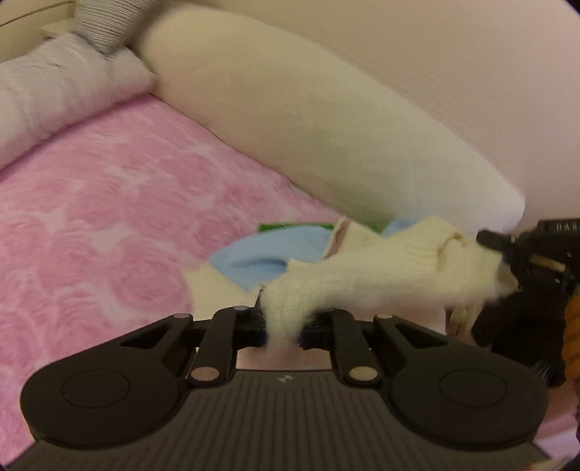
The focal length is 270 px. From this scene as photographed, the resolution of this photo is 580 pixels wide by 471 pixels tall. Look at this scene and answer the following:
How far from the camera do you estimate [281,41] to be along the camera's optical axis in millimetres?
435

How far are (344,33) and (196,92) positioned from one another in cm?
36.4

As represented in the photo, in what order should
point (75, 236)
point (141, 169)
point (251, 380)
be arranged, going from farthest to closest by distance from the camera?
point (141, 169)
point (75, 236)
point (251, 380)

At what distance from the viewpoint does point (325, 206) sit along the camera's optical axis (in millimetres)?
562

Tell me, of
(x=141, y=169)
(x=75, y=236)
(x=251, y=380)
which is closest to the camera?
(x=251, y=380)

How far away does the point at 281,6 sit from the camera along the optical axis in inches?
17.26

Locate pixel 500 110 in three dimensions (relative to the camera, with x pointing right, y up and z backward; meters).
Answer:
(0.454, 0.257, -0.398)

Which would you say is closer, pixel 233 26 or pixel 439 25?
pixel 439 25

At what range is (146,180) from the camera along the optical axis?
42.5cm

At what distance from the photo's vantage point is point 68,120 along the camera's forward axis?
0.446 metres

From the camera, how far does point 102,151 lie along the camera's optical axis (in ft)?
1.416

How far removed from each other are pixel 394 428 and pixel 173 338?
0.069 meters

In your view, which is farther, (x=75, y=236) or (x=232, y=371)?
(x=75, y=236)

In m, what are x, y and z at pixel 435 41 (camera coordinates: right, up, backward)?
(0.295, 0.375, -0.376)

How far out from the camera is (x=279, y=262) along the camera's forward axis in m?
0.363

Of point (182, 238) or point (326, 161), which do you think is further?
point (326, 161)

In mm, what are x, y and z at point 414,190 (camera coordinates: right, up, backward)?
(240, 77, -467)

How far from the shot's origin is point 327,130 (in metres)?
0.479

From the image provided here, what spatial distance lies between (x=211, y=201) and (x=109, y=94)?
1.447ft

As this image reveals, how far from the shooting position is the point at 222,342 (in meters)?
0.078

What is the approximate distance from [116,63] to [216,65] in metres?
0.282

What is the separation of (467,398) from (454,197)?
49.6 cm

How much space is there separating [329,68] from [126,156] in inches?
16.45
